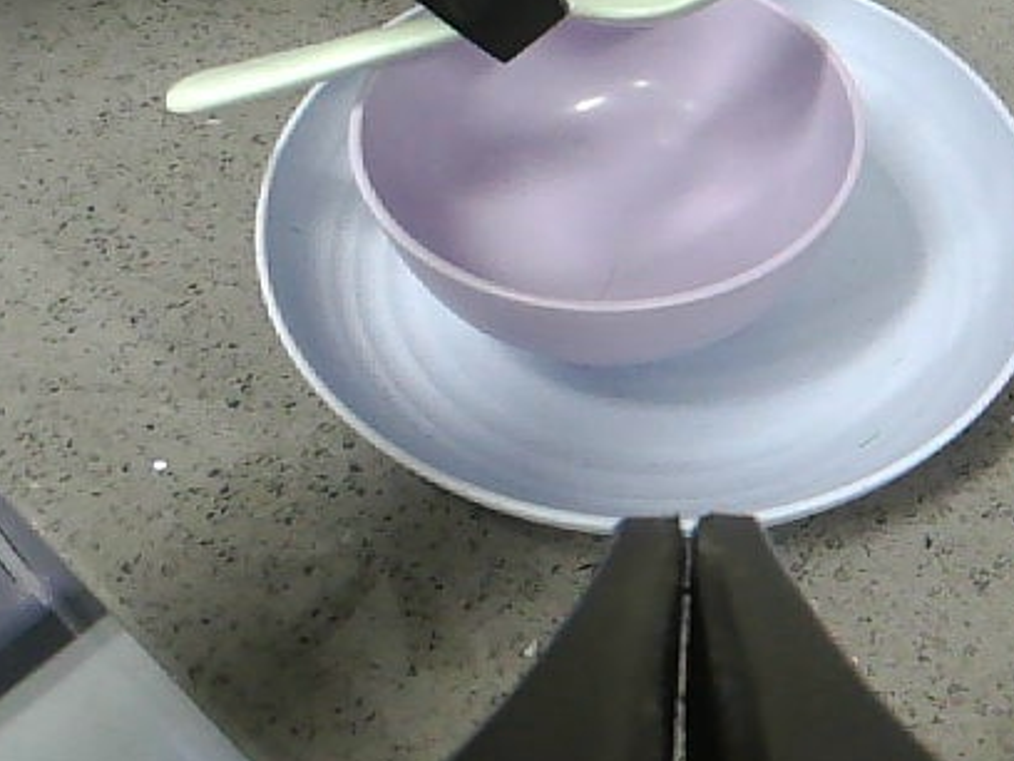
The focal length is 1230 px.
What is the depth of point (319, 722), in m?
0.283
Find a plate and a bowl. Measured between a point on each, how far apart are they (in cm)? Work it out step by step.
Plate: at (905, 327), depth ≈ 35.5 cm
Bowl: at (612, 195), depth ≈ 39.0 cm
Offset across the image ≈ 9.6 cm
Depth offset = 39.0 - 35.5 = 3.5 cm
Distance = √(offset across the image² + depth offset²) = √(9.6² + 3.5²) = 10.2 cm
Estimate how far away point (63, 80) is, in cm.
42.1
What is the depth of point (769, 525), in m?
0.289
